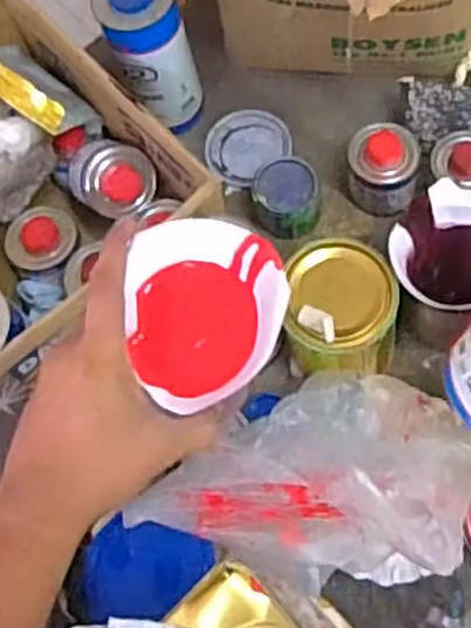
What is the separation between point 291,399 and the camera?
2.215ft

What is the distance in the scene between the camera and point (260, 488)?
640mm

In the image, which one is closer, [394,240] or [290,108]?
[394,240]

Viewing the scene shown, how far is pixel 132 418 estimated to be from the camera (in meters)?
0.439

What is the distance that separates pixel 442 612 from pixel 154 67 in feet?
1.911

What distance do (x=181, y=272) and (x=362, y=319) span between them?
0.192 m

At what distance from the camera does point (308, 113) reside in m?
0.909

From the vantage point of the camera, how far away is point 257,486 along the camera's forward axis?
0.640 m

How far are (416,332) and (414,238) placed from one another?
105 millimetres

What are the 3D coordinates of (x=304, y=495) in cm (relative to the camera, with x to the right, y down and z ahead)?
(5.5, 13.6, 63.6)

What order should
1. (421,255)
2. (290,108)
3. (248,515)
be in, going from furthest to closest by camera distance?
(290,108) → (421,255) → (248,515)

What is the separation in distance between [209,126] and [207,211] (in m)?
0.290

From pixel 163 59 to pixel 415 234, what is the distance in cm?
32.2

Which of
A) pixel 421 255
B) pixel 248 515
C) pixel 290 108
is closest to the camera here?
pixel 248 515

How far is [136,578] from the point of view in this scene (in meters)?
0.670

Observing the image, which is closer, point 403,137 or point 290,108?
point 403,137

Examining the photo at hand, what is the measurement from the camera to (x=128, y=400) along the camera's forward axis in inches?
17.28

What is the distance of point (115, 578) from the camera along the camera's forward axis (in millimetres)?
654

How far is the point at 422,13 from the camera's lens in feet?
2.616

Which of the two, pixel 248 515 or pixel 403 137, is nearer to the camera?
pixel 248 515

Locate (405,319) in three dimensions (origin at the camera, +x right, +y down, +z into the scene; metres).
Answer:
(0.170, 0.002, 0.783)

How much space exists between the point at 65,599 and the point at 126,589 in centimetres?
4.7

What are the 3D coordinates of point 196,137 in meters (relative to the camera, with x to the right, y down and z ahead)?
(-0.046, -0.212, 0.907)
